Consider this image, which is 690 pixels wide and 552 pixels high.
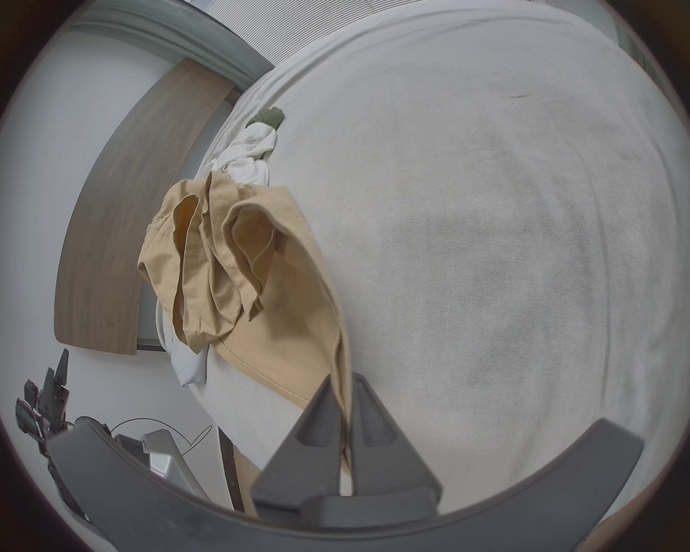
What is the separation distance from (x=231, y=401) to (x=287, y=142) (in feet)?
1.338

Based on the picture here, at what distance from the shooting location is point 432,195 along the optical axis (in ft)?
0.412

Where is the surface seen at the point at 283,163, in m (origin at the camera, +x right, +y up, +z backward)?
(-0.091, 0.169, -0.246)

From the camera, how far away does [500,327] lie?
3.42 inches

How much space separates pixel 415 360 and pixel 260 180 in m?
0.295

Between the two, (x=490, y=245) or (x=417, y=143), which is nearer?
(x=490, y=245)

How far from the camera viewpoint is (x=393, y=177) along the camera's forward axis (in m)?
0.146

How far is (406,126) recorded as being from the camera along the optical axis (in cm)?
14.7

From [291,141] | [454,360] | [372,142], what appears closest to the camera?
[454,360]

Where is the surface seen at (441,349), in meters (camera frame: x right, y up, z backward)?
(0.061, -0.046, -0.104)

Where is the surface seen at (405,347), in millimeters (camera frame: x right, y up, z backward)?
(41, -47, -116)

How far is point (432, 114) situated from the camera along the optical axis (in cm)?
13.3

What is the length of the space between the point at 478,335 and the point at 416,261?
0.206 ft

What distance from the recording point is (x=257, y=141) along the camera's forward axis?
27.2cm

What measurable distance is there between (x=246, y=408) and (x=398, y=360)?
0.681 ft

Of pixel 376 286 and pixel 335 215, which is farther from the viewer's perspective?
pixel 335 215

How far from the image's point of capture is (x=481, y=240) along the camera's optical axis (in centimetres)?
10.3

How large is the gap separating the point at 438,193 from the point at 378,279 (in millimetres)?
80

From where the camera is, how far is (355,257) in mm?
151

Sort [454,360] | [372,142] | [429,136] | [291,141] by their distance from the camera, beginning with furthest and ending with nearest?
[291,141]
[372,142]
[429,136]
[454,360]

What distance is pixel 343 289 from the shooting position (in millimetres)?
151

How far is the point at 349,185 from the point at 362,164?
0.087ft

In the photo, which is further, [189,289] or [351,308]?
[189,289]
